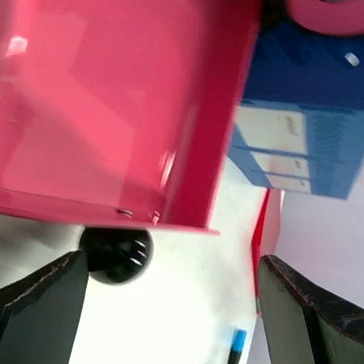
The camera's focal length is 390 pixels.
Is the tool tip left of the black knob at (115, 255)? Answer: No.
